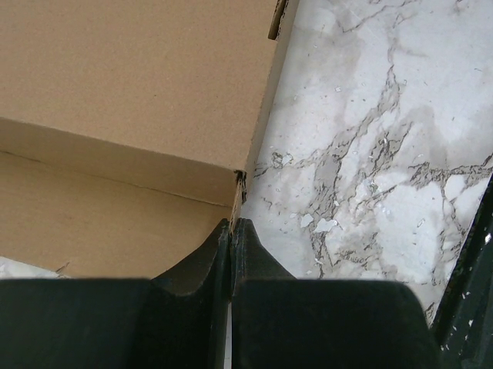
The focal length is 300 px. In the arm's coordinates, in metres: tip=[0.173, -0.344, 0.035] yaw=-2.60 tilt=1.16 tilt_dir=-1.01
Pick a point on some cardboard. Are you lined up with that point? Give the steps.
Cardboard: pixel (135, 103)
Where the gripper would land if it went straight down: (237, 232)
Error right in the image ≈ -0.038 m
Error up in the image ≈ 0.044 m
Image right, in the arm's axes = (cos(yaw), sin(yaw)) = (cos(-2.60), sin(-2.60)) = (-0.857, -0.516)
Image up, in the arm's axes = (-sin(yaw), cos(yaw)) = (0.516, -0.857)
Move = error right × image right + error up × image up = -0.038 × (-0.857, -0.516) + 0.044 × (0.516, -0.857) = (0.055, -0.018) m
Target = tip + move = (0.173, -0.344) + (0.055, -0.018) = (0.228, -0.362) m
Distance to move = √(0.055² + (-0.018)²) = 0.058 m
Lined up (within 0.02 m)? 0.058 ≥ 0.02, so no
